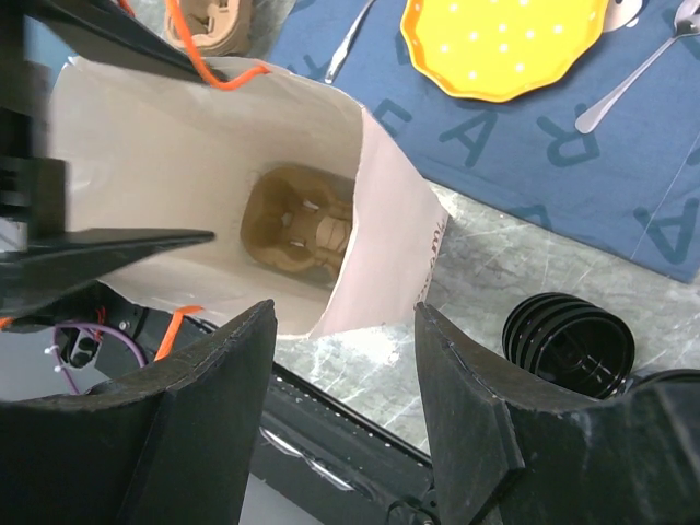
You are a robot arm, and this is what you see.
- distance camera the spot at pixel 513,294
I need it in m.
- 0.42 m
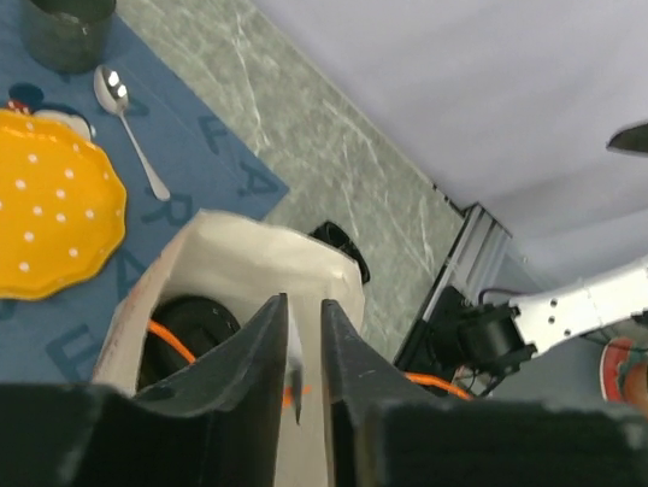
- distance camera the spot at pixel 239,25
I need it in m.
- 0.71 m
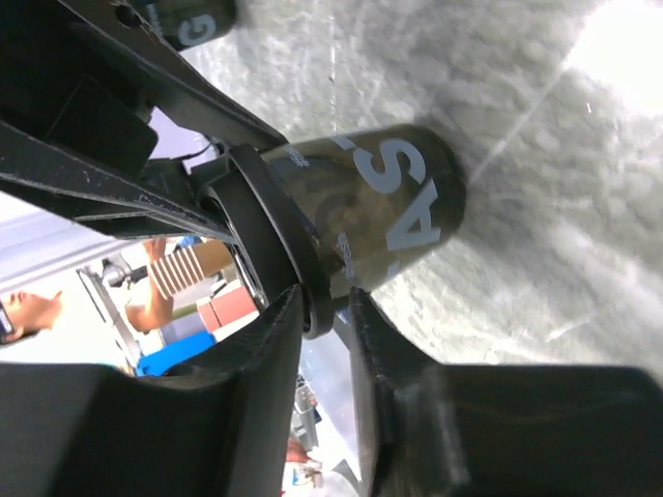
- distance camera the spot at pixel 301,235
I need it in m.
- 0.14 m
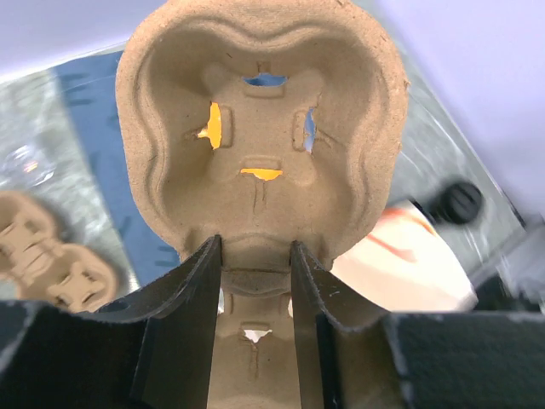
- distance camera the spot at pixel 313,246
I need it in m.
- 0.15 m
